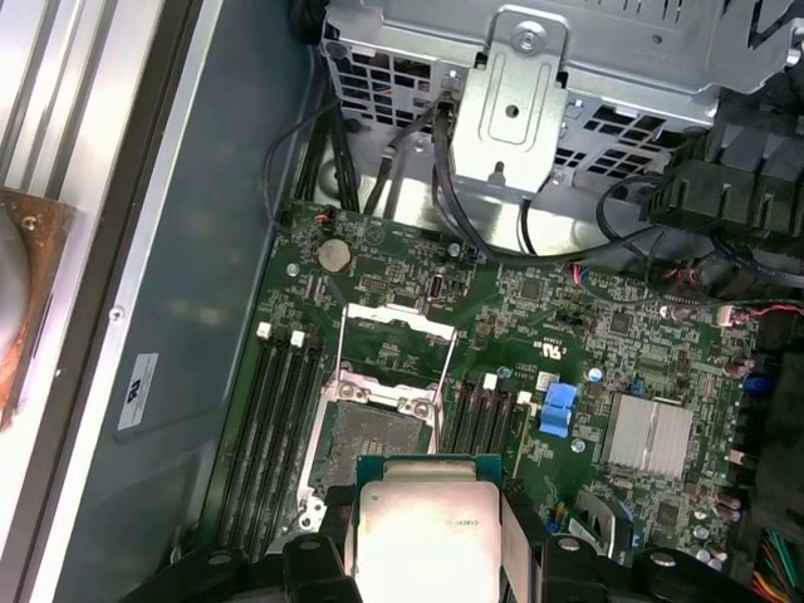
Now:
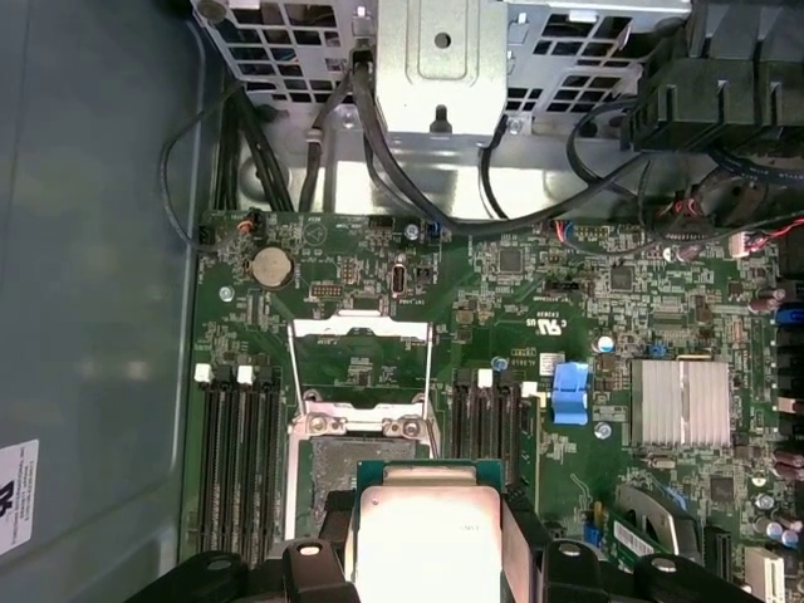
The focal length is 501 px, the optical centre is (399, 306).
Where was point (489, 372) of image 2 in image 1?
[494, 377]
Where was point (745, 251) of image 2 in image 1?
[729, 322]
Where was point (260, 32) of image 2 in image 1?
[368, 70]
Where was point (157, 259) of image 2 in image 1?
[249, 232]
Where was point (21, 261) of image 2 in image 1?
[182, 225]
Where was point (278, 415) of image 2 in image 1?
[315, 376]
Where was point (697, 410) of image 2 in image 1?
[660, 445]
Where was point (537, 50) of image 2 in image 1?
[586, 126]
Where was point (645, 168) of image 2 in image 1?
[658, 237]
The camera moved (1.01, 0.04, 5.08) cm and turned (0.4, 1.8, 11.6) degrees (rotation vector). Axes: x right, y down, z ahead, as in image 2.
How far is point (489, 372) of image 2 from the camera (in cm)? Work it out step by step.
Match in image 1: (494, 377)
Lens distortion: small
With the camera's turn undone = (494, 377) rotated by (-0.4, -1.8, -11.6) degrees = (491, 361)
Shift in y = 361 − 372 = -11 px
Pixels from centre = 361 − 306 = 55 px
Depth = (focal length × move down − pixels from centre × move ahead) / shift = (501 × 0.04 − 55 × 5.08) / (-11) = (20.04 − 279.4) / (-11) = -259.36 / (-11) = 23.6 cm
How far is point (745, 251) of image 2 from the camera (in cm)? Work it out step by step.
Match in image 1: (729, 322)
Lens distortion: small
With the camera's turn undone = (729, 322) rotated by (-0.4, -1.8, -11.6) degrees = (704, 261)
Shift in x = 704 − 745 = -41 px
Pixels from centre = 704 − 399 = 305 px
Depth = (focal length × move right − pixels from centre × move ahead) / shift = (501 × 1.01 − 305 × 5.08) / (-41) = (506.01 − 1549.4) / (-41) = -1043.39 / (-41) = 25.4 cm
